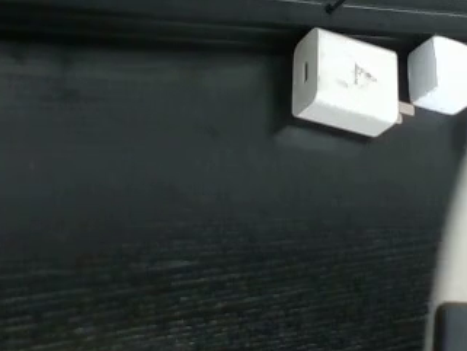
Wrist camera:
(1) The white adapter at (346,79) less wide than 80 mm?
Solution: Yes.
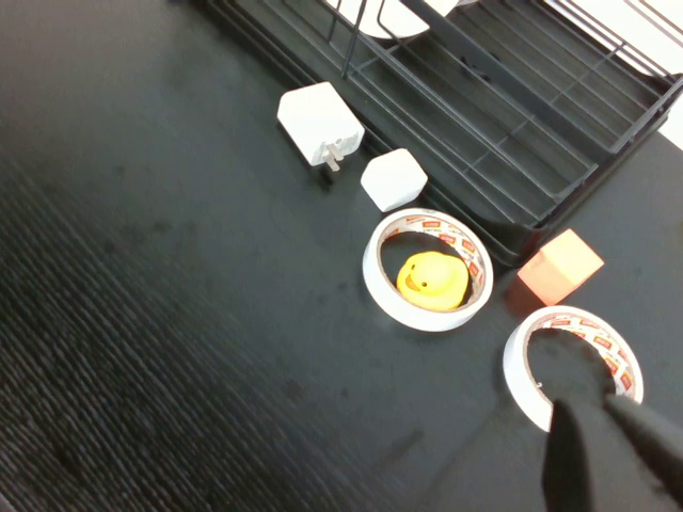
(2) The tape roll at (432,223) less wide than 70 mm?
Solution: No.
